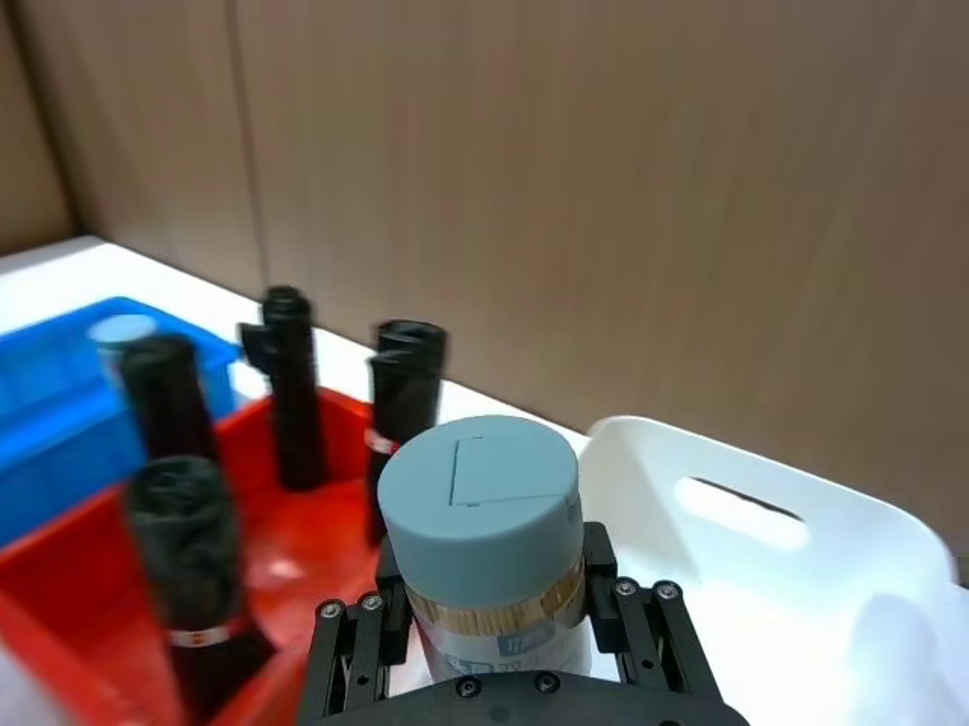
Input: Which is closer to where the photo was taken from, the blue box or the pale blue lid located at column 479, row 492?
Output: the pale blue lid
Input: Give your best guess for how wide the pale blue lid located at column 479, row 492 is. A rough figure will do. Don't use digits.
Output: thirty-nine millimetres
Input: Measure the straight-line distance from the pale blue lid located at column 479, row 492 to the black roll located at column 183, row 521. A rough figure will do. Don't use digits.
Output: one hundred fifty-nine millimetres
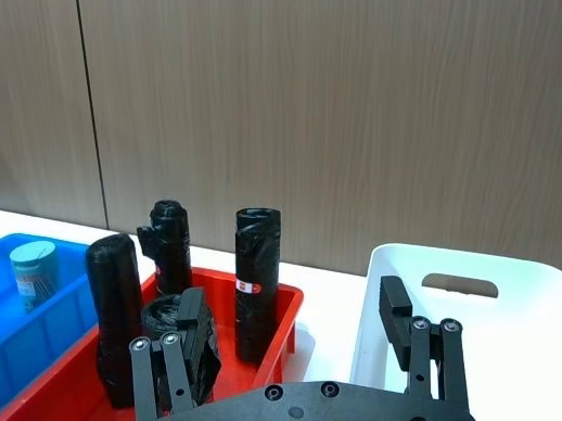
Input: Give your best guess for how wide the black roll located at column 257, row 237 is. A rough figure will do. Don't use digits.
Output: forty-one millimetres
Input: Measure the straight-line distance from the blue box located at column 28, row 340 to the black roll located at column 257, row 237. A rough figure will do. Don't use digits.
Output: two hundred forty-seven millimetres
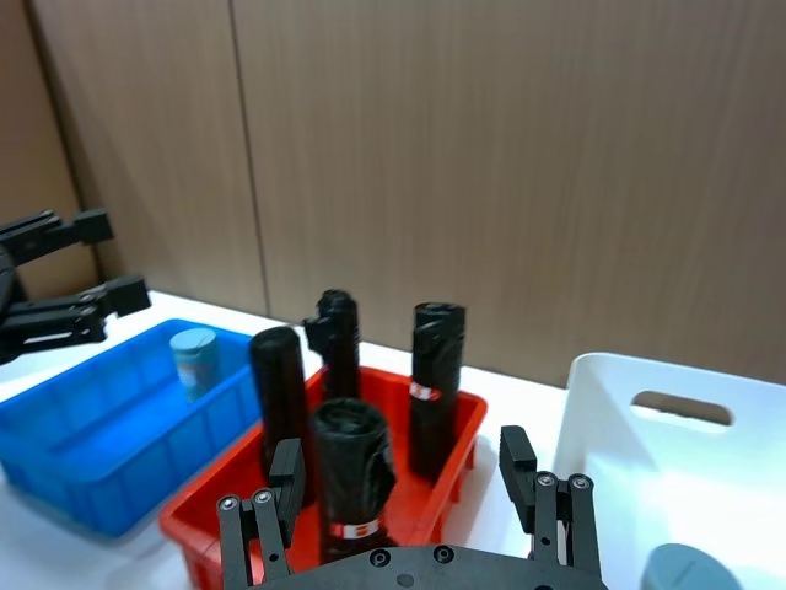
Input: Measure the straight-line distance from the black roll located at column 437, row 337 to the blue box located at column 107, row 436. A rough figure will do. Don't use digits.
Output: three hundred seventy-eight millimetres
